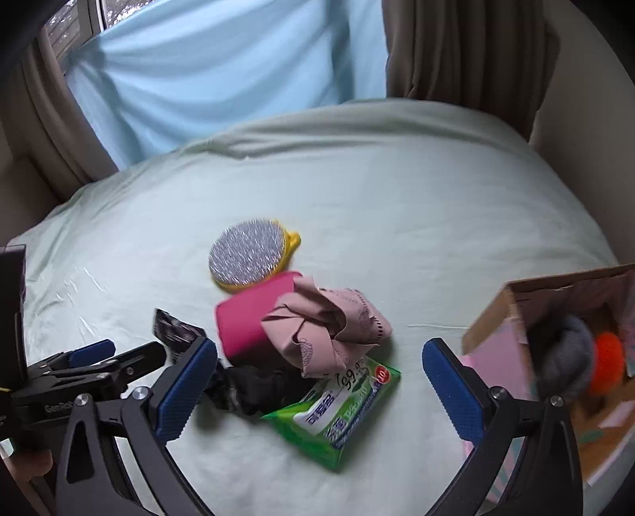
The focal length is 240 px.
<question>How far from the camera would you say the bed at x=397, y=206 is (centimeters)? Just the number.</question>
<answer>31.3</answer>
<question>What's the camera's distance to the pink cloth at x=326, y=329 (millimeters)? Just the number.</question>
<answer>167</answer>
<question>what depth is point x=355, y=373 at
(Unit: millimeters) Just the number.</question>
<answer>170</answer>
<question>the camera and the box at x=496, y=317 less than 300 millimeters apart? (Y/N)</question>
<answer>Y</answer>
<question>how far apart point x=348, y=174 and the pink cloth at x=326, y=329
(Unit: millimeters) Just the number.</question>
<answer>282</answer>
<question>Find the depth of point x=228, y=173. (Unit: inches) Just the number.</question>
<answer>16.7</answer>
